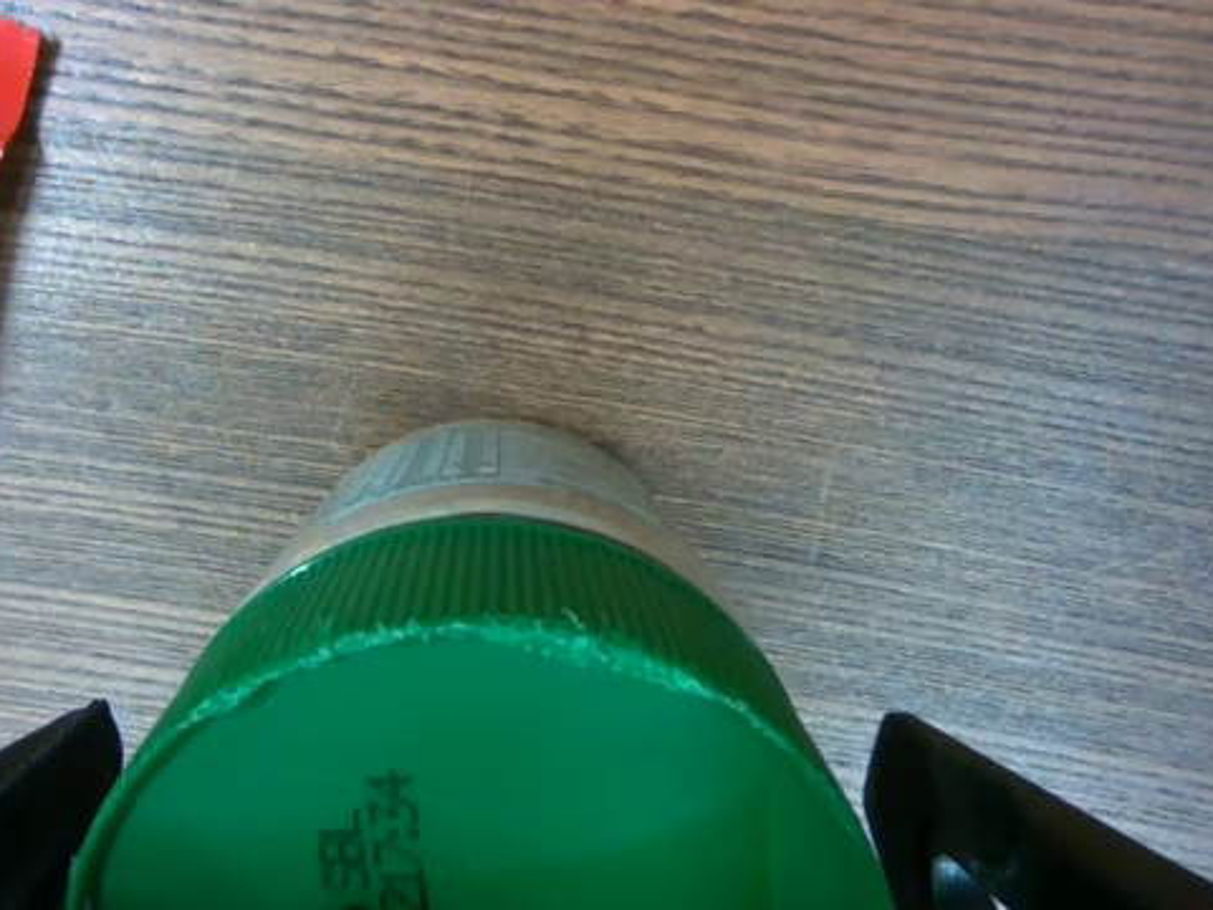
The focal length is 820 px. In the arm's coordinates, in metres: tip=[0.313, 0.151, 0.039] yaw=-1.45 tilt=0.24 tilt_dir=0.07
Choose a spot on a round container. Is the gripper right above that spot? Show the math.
Round container: pixel (481, 729)
Going straight down, the gripper lands at: (489, 596)
Error right in the image ≈ -0.001 m
Error up in the image ≈ 0.022 m, after correcting for the viewing angle (in raw pixels, the point is below the landing spot)
Image right, in the arm's axes = (cos(yaw), sin(yaw)) = (cos(-1.45), sin(-1.45)) = (0.121, -0.993)
Image up, in the arm's axes = (-sin(yaw), cos(yaw)) = (0.993, 0.121)
Move = error right × image right + error up × image up = -0.001 × (0.121, -0.993) + 0.022 × (0.993, 0.121) = (0.022, 0.004) m
Target = tip + move = (0.313, 0.151) + (0.022, 0.004) = (0.335, 0.155) m
Length of the move = √(0.022² + 0.004²) = 0.022 m
Lined up (within 0.02 m)? 0.022 ≥ 0.02, so no
